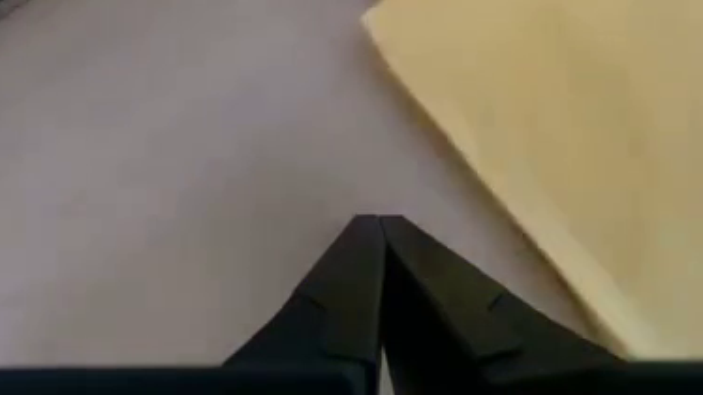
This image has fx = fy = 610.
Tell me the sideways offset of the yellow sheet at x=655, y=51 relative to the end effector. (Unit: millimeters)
58 mm to the right.
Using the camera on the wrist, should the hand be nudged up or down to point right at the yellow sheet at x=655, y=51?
Up.
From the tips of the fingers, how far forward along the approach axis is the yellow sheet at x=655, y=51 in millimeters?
30 mm.
